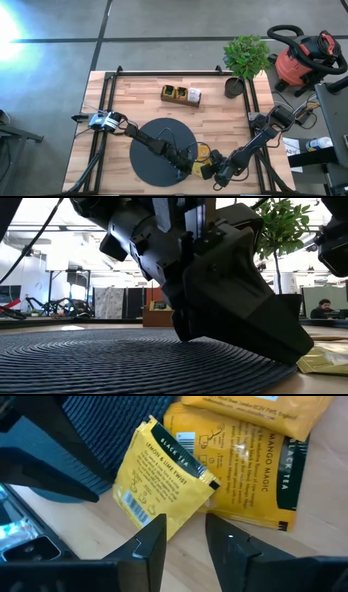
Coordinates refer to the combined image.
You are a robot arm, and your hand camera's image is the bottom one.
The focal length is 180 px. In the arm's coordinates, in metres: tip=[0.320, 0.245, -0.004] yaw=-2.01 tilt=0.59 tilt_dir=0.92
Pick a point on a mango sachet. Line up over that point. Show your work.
Mango sachet: at (256, 466)
Where the gripper would land: (190, 522)
Gap right in the picture ≈ 0.034 m
Gap up in the picture ≈ 0.036 m
Picture right, in the arm's axes = (cos(yaw), sin(yaw)) = (cos(-2.01), sin(-2.01)) = (-0.425, -0.905)
Picture up, in the arm's axes = (-sin(yaw), cos(yaw)) = (0.905, -0.425)
Move = gap right × picture right + gap up × picture up = 0.034 × (-0.425, -0.905) + 0.036 × (0.905, -0.425) = (0.018, -0.046) m
Goal = tip + move = (0.320, 0.245) + (0.018, -0.046) = (0.338, 0.199) m
Distance to move = √(0.018² + (-0.046)²) = 0.049 m
Lined up before the move (within 0.02 m)? 0.049 ≥ 0.02, so no
